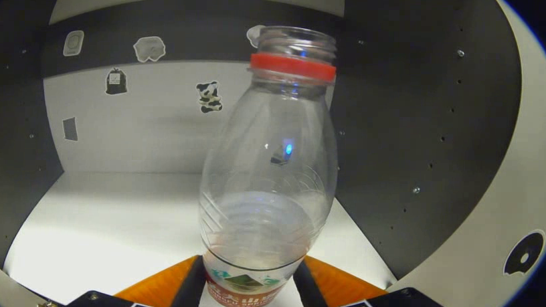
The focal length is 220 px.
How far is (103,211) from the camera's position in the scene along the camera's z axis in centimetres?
21.5

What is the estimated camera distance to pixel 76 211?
0.641ft

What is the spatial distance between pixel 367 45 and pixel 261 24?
0.15 meters

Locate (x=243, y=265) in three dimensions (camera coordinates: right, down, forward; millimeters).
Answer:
(-11, 54, 79)

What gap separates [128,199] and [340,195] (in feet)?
1.05

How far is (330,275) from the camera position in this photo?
4.24 inches

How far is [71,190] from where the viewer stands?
8.97 inches

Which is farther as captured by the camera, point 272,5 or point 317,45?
point 272,5

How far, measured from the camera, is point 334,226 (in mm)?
270

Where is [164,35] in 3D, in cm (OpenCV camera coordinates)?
(-14.1, -18.7, 22.3)

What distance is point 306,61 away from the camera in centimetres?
6.5

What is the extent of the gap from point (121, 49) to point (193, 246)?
1.024 ft

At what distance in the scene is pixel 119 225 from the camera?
202 millimetres

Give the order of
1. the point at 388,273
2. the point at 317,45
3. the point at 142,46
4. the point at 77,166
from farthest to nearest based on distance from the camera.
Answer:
the point at 77,166
the point at 142,46
the point at 388,273
the point at 317,45

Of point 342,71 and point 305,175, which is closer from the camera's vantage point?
point 305,175

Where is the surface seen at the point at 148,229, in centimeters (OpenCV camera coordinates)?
(-14.8, 10.5, 21.2)

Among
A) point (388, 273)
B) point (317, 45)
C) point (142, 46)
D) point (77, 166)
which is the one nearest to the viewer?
point (317, 45)

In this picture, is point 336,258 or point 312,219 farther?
point 336,258

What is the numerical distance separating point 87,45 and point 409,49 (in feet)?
1.38

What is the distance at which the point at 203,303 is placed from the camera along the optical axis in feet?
0.47

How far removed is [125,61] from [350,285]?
36.3cm

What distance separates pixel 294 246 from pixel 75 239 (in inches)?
10.54

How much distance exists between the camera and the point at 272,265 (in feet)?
0.27
